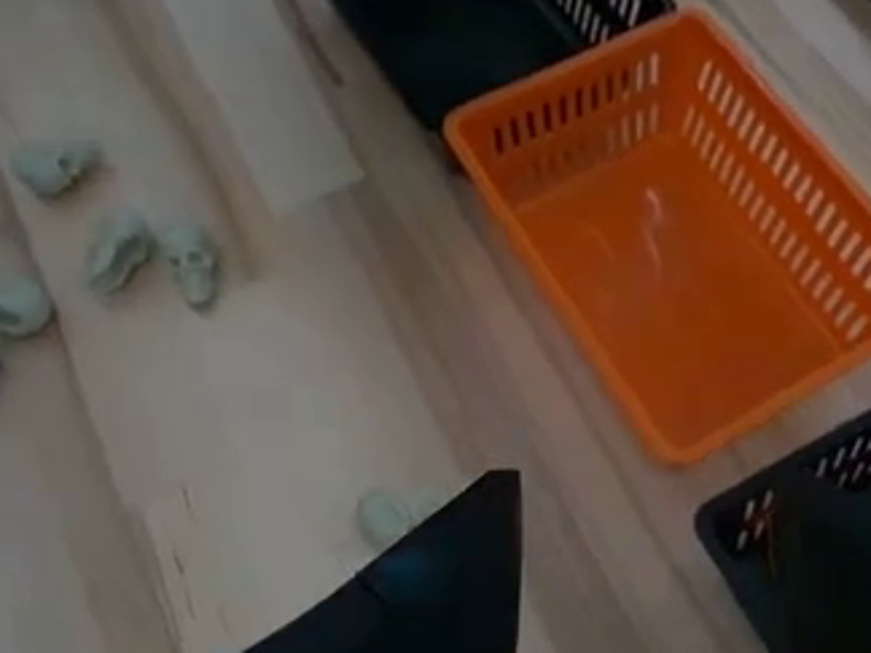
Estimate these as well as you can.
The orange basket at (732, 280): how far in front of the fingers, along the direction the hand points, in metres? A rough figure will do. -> approximately 0.24 metres
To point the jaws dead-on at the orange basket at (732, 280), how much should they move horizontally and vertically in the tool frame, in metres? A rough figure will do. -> right 0.06 metres; down 0.04 metres
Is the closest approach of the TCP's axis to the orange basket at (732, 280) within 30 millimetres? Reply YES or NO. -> NO
